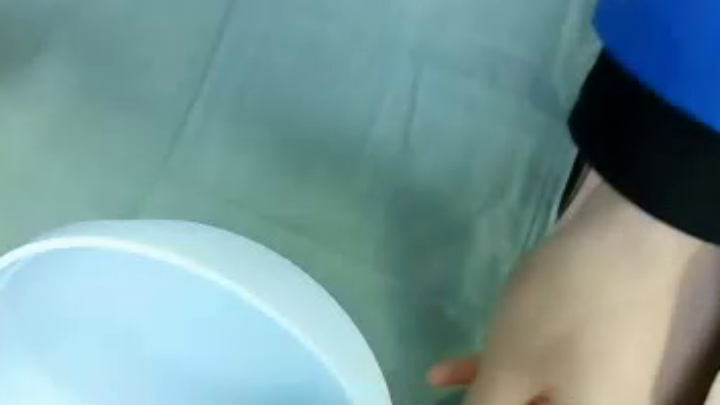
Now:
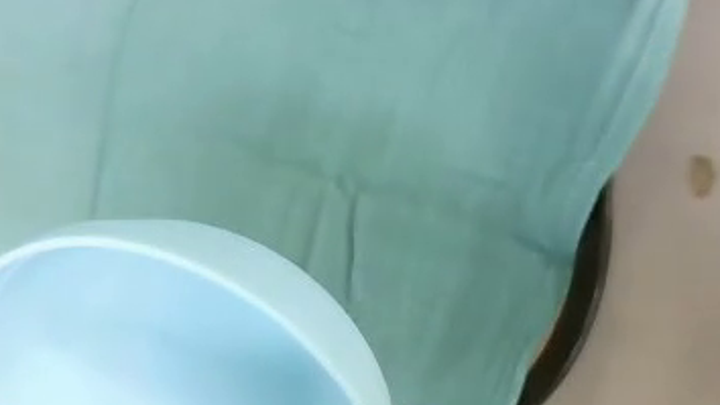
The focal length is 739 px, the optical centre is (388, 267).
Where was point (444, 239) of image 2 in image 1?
[485, 97]
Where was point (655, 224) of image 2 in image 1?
hidden
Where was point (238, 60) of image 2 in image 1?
out of view
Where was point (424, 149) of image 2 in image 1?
[474, 29]
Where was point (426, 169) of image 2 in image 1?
[474, 44]
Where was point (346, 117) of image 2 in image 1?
[418, 2]
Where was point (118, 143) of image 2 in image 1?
[237, 14]
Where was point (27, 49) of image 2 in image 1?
out of view
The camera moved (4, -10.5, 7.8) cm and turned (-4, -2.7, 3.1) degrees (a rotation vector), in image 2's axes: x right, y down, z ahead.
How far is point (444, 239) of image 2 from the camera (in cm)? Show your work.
Match in image 1: (485, 97)
Lens distortion: small
Without the rotation = (485, 97) rotated by (4, 2.7, -3.1) degrees = (512, 34)
Shift in y = 34 − 239 = -205 px
Pixels from centre = 34 − 267 = -233 px
Depth = (focal length × move down − pixels from centre × move ahead) ÷ shift = (739 × (-10.5) − (-233) × 7.8) ÷ (-205) = (-7759.5 − (-1817.4)) ÷ (-205) = -5942.1 ÷ (-205) = 29.0 cm
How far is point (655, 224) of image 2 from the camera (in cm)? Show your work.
Match in image 1: hidden, so can't triangulate
Depth ≈ 27.9 cm
